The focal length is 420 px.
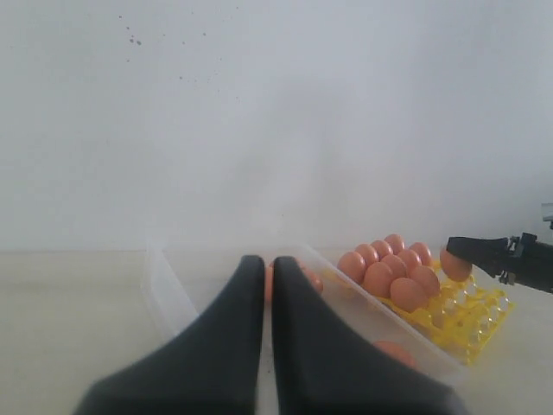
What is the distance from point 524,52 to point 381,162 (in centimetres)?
32.2

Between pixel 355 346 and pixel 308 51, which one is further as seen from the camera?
pixel 308 51

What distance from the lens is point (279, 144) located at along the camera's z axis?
67.9cm

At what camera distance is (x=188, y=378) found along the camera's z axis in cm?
5.8

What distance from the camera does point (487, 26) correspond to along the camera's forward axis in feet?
2.377

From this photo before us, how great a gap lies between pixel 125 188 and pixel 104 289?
0.147m

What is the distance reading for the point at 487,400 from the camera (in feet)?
1.536

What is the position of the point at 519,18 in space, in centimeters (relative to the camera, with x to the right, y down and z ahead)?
(42.1, -29.2, 73.9)

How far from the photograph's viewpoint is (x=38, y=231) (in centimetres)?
61.2

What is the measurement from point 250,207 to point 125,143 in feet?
0.714

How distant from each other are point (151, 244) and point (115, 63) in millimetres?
273

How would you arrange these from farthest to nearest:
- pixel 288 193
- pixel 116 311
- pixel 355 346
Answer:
pixel 288 193 → pixel 116 311 → pixel 355 346

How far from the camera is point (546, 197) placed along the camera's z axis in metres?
0.914

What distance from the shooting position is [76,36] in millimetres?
544

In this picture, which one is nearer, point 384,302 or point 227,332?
point 227,332

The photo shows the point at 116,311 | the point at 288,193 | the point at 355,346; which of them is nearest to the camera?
the point at 355,346

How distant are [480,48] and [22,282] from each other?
0.786 metres

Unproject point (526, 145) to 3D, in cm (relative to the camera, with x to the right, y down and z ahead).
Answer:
(49.6, -8.4, 84.7)

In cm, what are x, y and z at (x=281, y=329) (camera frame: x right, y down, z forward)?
(0.1, 2.7, 8.0)

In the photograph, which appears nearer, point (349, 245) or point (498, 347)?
point (498, 347)

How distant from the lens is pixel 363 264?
0.648 meters

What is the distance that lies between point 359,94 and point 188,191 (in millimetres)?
316

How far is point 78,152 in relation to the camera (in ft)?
1.938
